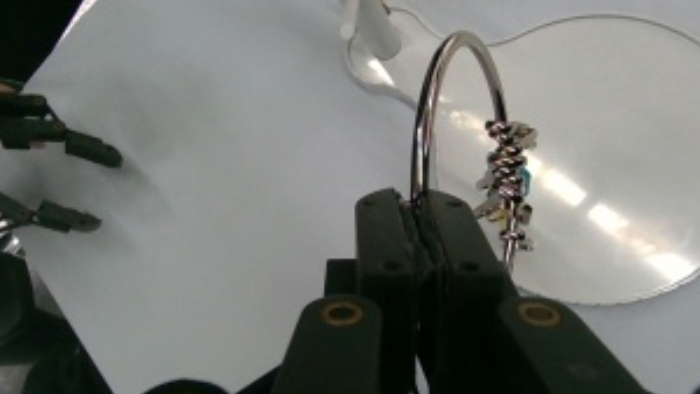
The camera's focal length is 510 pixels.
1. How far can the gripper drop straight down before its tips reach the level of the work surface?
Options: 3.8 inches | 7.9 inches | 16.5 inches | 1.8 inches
7.9 inches
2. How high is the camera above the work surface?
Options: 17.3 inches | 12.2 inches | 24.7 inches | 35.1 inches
12.2 inches
